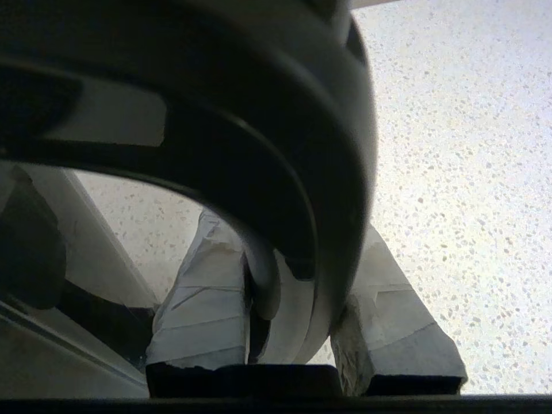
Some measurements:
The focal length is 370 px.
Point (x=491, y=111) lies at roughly 33.6 cm from the camera.
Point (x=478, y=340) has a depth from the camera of 22.0 cm.
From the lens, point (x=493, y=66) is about 37.5 cm away.
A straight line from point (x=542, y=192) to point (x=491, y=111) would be 8.9 cm long.
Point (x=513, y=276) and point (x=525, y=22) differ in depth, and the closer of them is point (x=513, y=276).
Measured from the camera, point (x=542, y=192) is 28.6 cm away.
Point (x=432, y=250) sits 25.1 cm from the camera.
